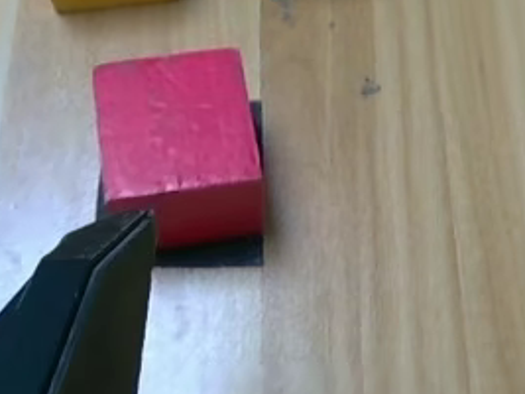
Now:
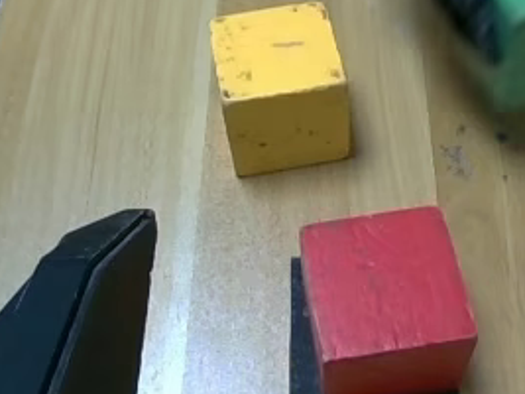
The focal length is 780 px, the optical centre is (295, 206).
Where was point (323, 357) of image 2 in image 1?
[106, 196]
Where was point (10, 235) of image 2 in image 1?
out of view
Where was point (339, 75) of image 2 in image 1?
out of view
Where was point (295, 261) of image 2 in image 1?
hidden
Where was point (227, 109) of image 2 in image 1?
out of view
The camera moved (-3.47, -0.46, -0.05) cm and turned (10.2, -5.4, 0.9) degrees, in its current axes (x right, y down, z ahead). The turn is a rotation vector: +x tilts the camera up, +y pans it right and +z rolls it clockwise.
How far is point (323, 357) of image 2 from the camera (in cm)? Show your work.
In image 1: (106, 196)
Lens distortion: small
Without the rotation = (106, 196) rotated by (-10.2, 5.4, -0.9) degrees = (181, 337)
Disparity in x = 181 - 323 = -142 px
Pixels from centre = 181 - 295 = -114 px
Depth = (focal length × move right - pixels from centre × move ahead) / disparity = (780 × (-3.47) - (-114) × (-0.05)) / (-142) = (-2706.6 - 5.7) / (-142) = -2712.3 / (-142) = 19.1 cm
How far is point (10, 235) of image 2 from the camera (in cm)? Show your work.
In image 1: out of view, so can't triangulate
Estimated depth ≈ 25.6 cm
